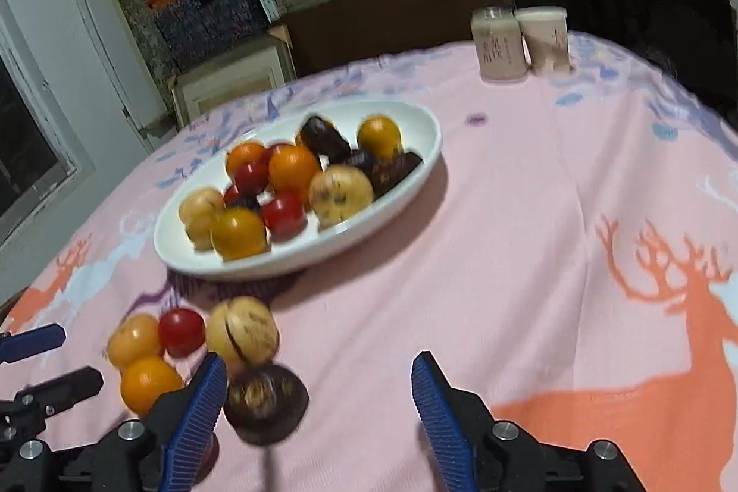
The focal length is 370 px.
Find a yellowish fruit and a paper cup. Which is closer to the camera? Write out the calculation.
Yellowish fruit: at (240, 326), depth ≈ 18.3 cm
Paper cup: at (541, 25), depth ≈ 31.0 cm
Compare the depths: 18.3 < 31.0
Answer: yellowish fruit
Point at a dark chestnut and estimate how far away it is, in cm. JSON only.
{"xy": [266, 401], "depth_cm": 15.3}
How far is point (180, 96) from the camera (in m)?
1.48
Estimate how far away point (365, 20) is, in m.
1.11
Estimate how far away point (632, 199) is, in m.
0.17
